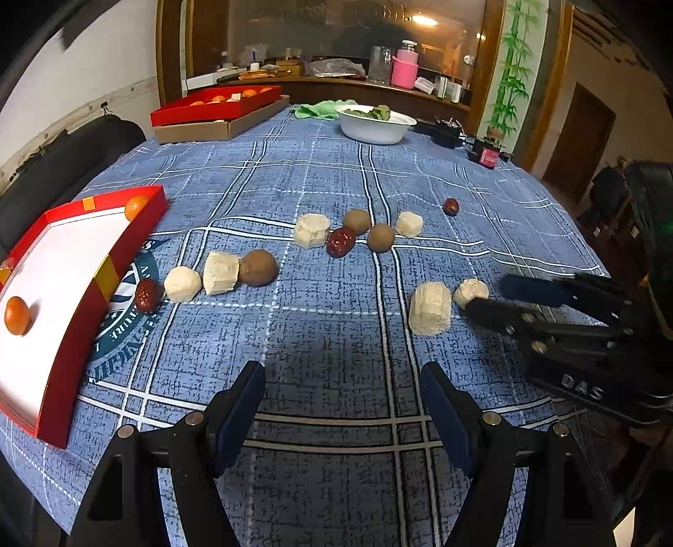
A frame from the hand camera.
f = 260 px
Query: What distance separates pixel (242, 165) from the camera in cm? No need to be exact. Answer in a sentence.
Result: It's roughly 30 centimeters from the lens.
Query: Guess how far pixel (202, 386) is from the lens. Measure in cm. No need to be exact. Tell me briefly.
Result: About 12 centimeters.
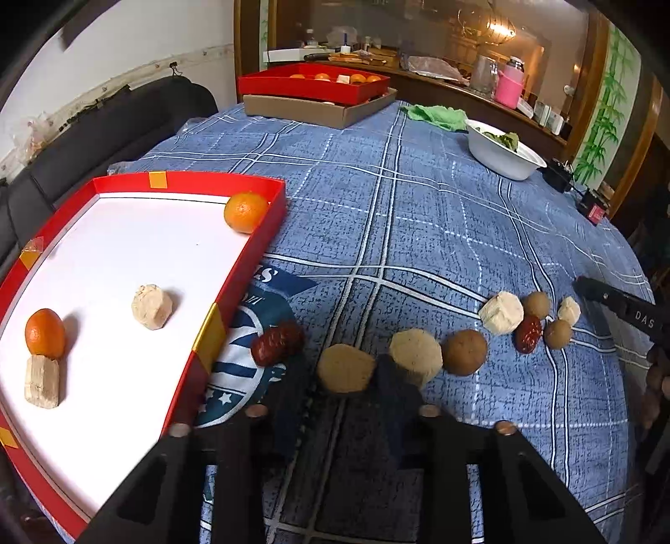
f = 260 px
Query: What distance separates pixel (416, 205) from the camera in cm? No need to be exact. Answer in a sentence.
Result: It's roughly 22 centimeters from the lens.
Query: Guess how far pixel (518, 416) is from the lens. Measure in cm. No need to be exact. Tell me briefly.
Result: About 11 centimeters.
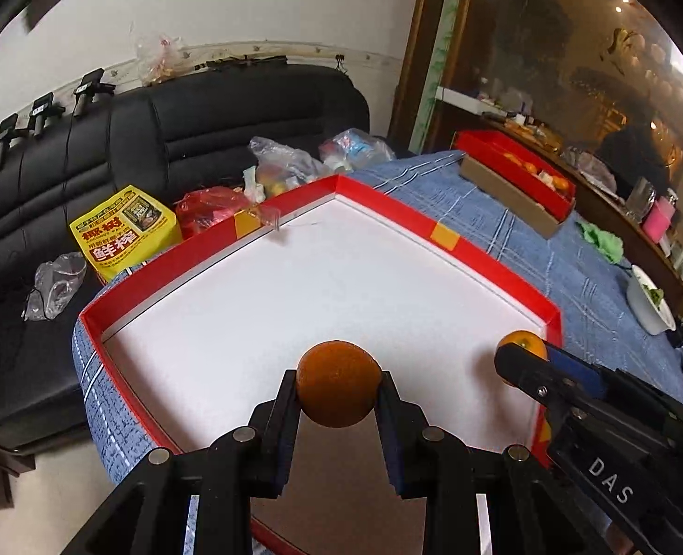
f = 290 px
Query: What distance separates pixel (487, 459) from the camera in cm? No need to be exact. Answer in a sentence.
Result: It's roughly 6 centimeters from the lens.
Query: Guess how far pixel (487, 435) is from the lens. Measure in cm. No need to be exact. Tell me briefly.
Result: About 14 centimeters.
